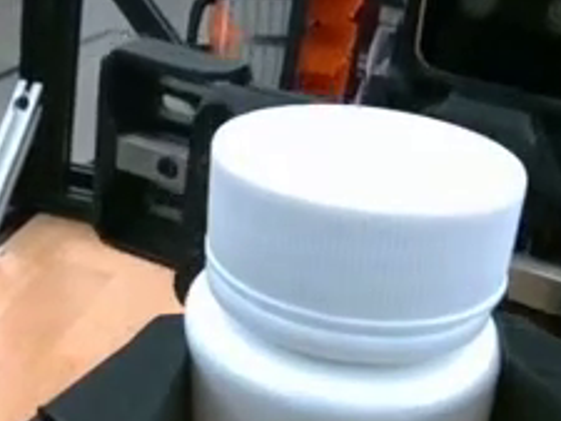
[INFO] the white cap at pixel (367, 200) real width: 3.2 cm
